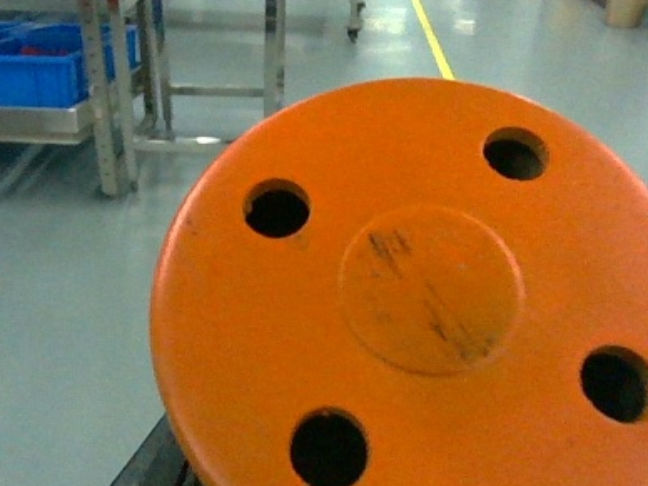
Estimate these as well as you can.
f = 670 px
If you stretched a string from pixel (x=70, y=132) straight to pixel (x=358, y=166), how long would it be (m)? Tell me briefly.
~2.056 metres

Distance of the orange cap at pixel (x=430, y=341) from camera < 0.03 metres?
No

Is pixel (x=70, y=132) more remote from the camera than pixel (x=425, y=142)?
Yes

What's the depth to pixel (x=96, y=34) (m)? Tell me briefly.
About 1.935 metres.

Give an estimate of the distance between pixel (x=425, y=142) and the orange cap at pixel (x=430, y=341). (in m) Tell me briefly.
Around 0.022 metres, point to point.

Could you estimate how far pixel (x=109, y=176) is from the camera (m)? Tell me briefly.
It's roughly 2.187 metres from the lens.

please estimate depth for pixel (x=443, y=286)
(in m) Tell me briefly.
Pixel (x=443, y=286) sits about 0.076 metres away.

